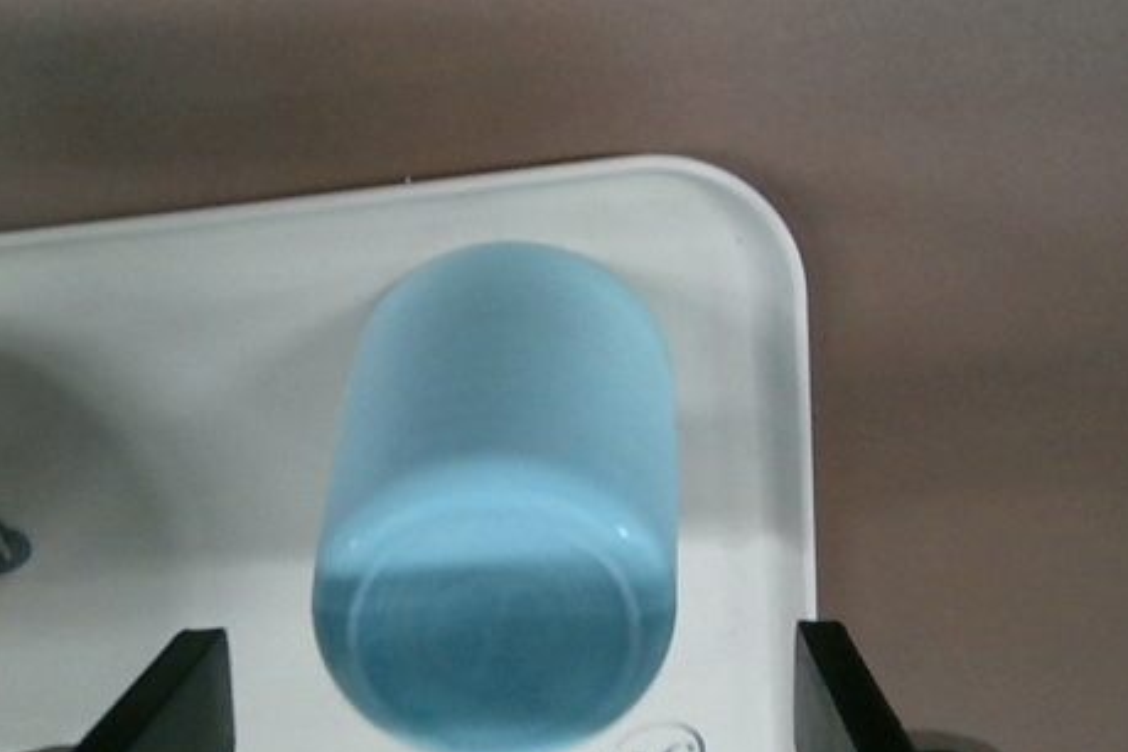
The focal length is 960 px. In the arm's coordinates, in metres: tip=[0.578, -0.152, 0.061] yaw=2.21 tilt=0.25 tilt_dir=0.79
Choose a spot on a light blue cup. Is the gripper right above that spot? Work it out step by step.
Light blue cup: at (502, 519)
Going straight down, the gripper lands at: (518, 643)
Gap right in the image ≈ 0.000 m
Gap up in the image ≈ 0.037 m
Image right, in the arm's axes = (cos(yaw), sin(yaw)) = (cos(2.21), sin(2.21)) = (-0.597, 0.803)
Image up, in the arm's axes = (-sin(yaw), cos(yaw)) = (-0.803, -0.597)
Move = gap right × image right + gap up × image up = 0.000 × (-0.597, 0.803) + 0.037 × (-0.803, -0.597) = (-0.030, -0.022) m
Target = tip + move = (0.578, -0.152) + (-0.030, -0.022) = (0.548, -0.174) m
Distance to move = √((-0.030)² + (-0.022)²) = 0.037 m
Lined up (within 0.02 m)? 0.037 ≥ 0.02, so no
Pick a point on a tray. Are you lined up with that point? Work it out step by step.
Tray: at (124, 384)
Going straight down, the gripper lands at: (518, 643)
Gap right in the image ≈ -0.090 m
Gap up in the image ≈ 0.022 m
Image right, in the arm's axes = (cos(yaw), sin(yaw)) = (cos(2.21), sin(2.21)) = (-0.597, 0.803)
Image up, in the arm's axes = (-sin(yaw), cos(yaw)) = (-0.803, -0.597)
Move = gap right × image right + gap up × image up = -0.090 × (-0.597, 0.803) + 0.022 × (-0.803, -0.597) = (0.036, -0.085) m
Target = tip + move = (0.578, -0.152) + (0.036, -0.085) = (0.614, -0.237) m
Distance to move = √(0.036² + (-0.085)²) = 0.092 m
Lined up (within 0.02 m)? 0.092 ≥ 0.02, so no
